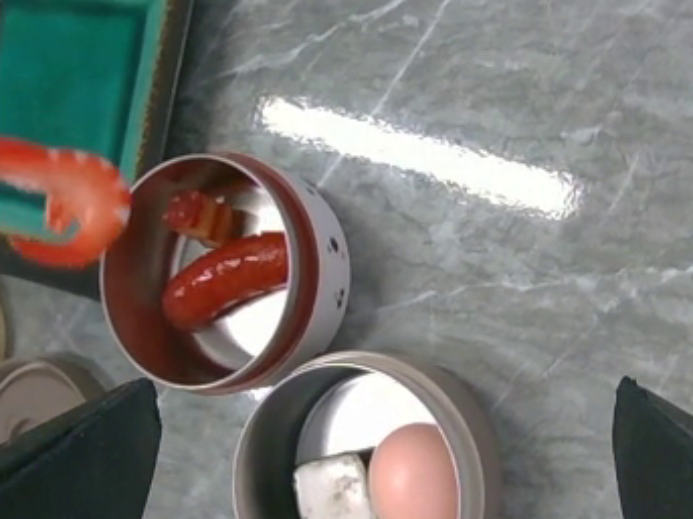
Query: lateral offset of the red tin located at 330,277 from the gripper fingers?
Result: The lateral offset of the red tin located at 330,277 from the gripper fingertips is 0.032 metres to the left.
Query: how far is the sausage located at 229,277 in front of gripper along the direction its pointing
Result: The axial distance from the jaws to the sausage located at 229,277 is 0.174 metres.
Query: The white cube located at 336,499 within 0.42 metres of the fingers' ends?
Result: Yes
Query: Is 0.4 metres more than the distance from the fingertips to the grey tin located at 473,451?
Result: Yes
Query: Is the sausage located at 229,277 on the gripper's right or left side?
Result: To line up with the sausage located at 229,277, the gripper must shift left.
Query: For the pink egg located at 415,491, what's the left/right correction for the gripper?
Result: To line the gripper up with the pink egg located at 415,491, it needs to move 0.007 metres to the right.
Query: Forward gap along the gripper's pointing direction between gripper tips and the red tin located at 330,277?
Result: Along where the gripper points, the separation between its tips and the red tin located at 330,277 is 0.164 metres.
Query: Along the direction of approach, how far does the pink egg located at 415,491 lie ahead of the tips?
Result: In the pointing direction, the distance still to close between the jaws and the pink egg located at 415,491 is 0.071 metres.
